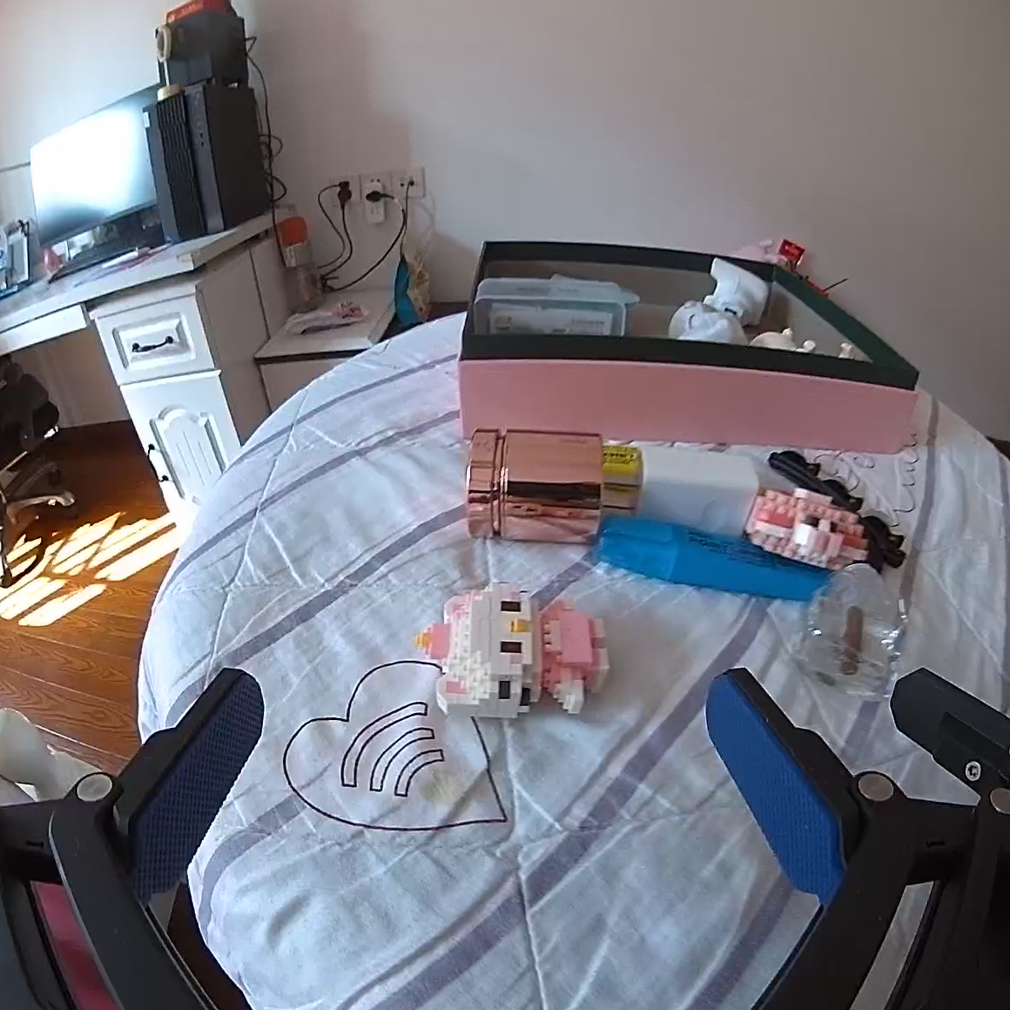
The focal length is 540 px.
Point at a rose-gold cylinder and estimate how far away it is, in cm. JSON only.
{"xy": [534, 485], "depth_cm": 19.7}
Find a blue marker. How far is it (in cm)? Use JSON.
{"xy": [669, 552], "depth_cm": 19.4}
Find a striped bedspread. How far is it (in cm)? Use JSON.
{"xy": [548, 890], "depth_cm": 11.5}
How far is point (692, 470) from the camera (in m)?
0.199
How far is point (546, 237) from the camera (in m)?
1.265
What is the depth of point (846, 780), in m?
0.064
